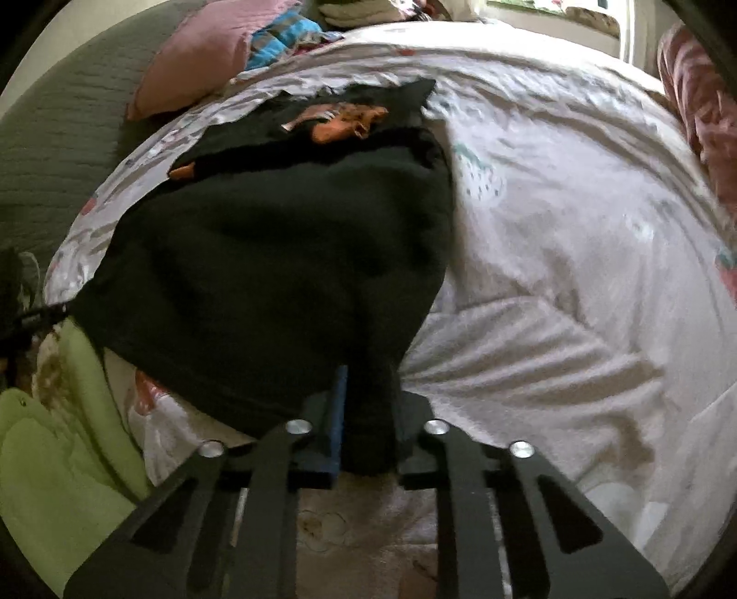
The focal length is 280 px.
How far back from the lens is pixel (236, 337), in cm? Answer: 14.2
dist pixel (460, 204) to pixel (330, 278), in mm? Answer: 90
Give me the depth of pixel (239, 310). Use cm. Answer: 15.0
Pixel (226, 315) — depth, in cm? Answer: 14.9
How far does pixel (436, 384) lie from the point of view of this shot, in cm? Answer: 11.9
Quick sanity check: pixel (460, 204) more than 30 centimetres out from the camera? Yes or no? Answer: no
